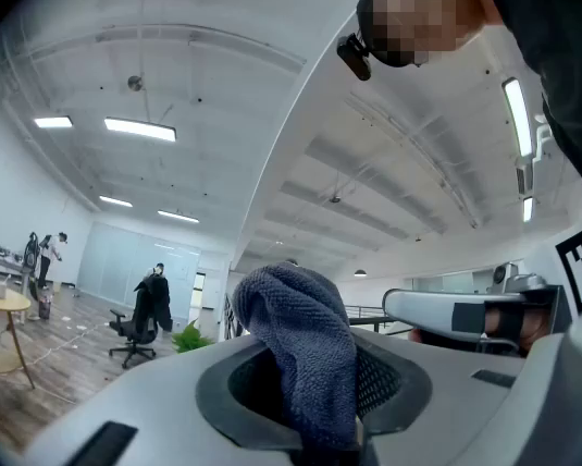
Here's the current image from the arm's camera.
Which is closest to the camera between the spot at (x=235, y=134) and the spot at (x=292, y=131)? spot at (x=292, y=131)
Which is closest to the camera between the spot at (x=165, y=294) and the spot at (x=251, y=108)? spot at (x=165, y=294)
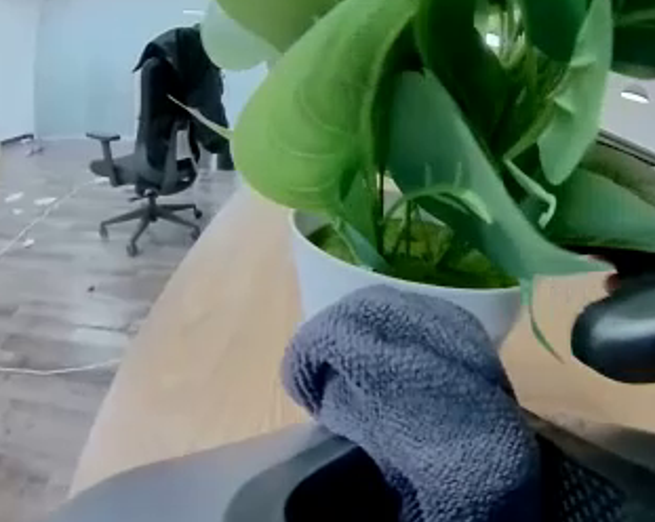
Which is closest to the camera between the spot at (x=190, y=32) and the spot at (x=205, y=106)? spot at (x=190, y=32)
